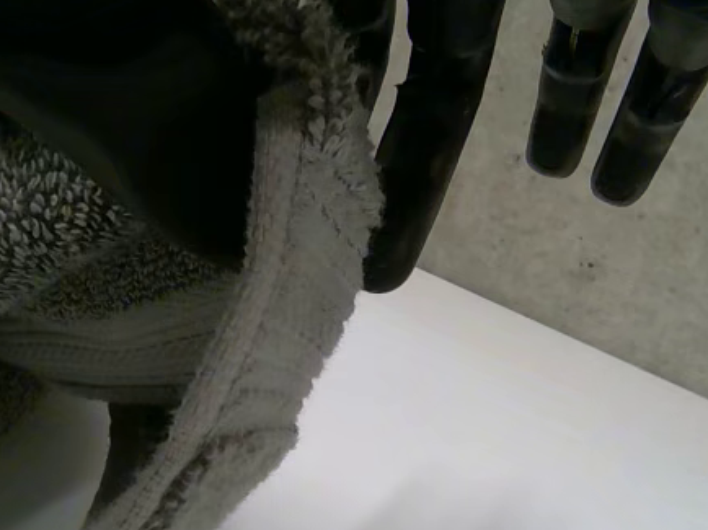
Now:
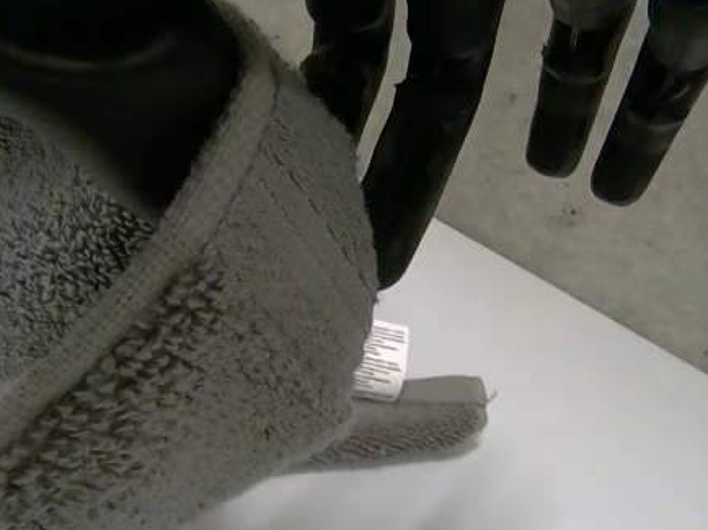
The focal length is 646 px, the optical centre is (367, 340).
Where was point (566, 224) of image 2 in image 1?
[587, 278]
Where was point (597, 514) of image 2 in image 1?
out of view
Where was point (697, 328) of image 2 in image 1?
out of view
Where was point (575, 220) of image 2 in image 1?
[595, 274]
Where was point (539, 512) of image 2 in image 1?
out of view
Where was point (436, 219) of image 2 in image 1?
[453, 284]
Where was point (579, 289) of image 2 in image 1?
[607, 342]
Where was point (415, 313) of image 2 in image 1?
[450, 388]
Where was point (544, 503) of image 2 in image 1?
out of view
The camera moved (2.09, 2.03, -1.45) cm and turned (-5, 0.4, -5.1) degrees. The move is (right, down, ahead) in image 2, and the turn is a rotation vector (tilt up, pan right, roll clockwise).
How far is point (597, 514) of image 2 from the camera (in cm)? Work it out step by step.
Match in image 1: out of view, so can't triangulate
Estimated depth ≈ 39.0 cm
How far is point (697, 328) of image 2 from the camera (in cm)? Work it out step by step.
Match in image 1: out of view, so can't triangulate
Estimated depth ≈ 63.8 cm
